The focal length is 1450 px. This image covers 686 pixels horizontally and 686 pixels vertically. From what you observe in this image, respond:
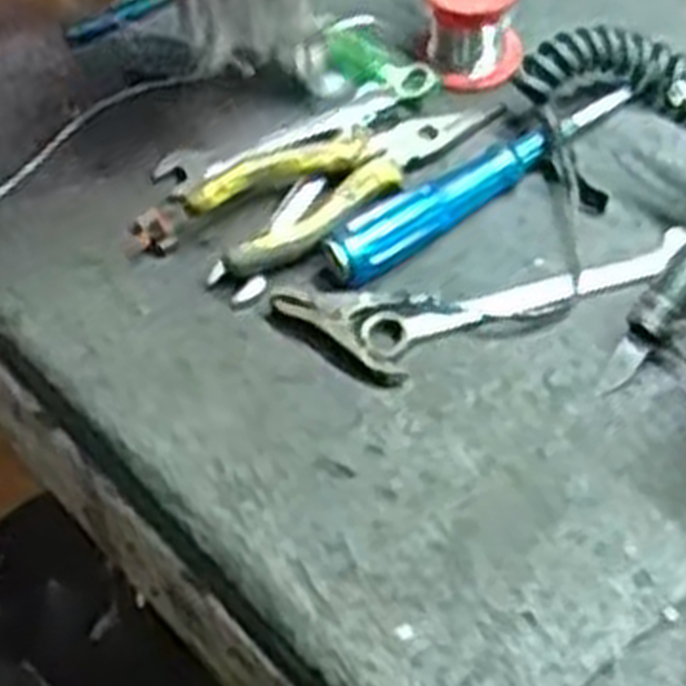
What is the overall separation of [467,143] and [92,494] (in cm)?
24.9

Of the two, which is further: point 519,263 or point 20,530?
point 20,530

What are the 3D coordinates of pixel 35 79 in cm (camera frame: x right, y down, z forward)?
(-16.7, -14.3, 78.1)

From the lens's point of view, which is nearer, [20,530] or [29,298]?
[29,298]

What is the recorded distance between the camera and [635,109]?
28.48 inches

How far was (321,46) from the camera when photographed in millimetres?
722

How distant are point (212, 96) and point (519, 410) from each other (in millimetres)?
242

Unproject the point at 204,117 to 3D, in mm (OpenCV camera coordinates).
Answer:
(-70, -115, 734)

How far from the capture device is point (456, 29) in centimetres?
72.1

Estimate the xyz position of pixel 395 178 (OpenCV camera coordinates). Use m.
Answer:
(0.025, -0.078, 0.688)

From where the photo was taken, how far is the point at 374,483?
1.963 feet

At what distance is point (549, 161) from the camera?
2.301 ft

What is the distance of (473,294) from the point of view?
657mm

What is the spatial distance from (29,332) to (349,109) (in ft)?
0.645

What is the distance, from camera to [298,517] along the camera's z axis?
1.931 ft

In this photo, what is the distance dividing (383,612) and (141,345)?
0.172m

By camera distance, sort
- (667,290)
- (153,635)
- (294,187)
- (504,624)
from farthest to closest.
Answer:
(153,635)
(294,187)
(667,290)
(504,624)

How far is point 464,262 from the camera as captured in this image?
67.1cm

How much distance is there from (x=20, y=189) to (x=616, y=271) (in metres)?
0.290

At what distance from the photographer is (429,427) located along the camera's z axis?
0.616m

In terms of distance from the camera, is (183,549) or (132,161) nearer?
(183,549)

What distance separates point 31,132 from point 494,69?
23.9 cm

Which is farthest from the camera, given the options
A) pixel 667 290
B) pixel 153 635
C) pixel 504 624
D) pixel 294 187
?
pixel 153 635
